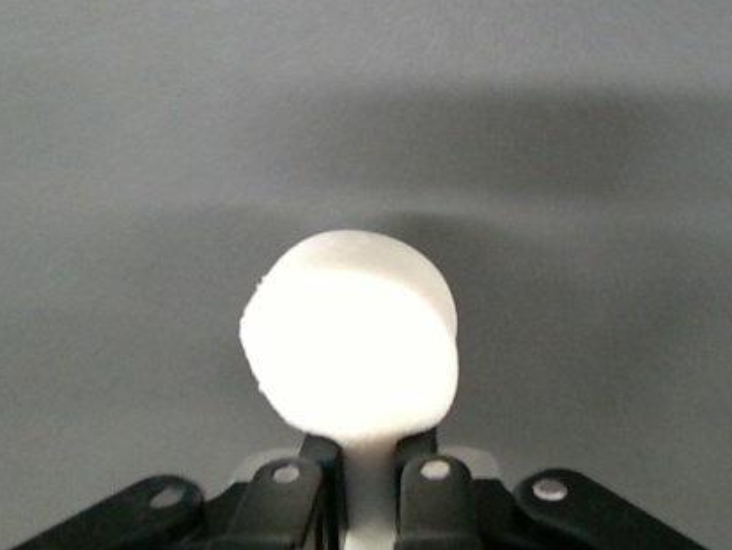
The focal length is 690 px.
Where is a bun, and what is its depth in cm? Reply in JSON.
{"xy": [351, 353], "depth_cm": 13.2}
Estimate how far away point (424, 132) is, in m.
0.20
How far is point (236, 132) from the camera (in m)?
0.20
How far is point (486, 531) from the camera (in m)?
0.11
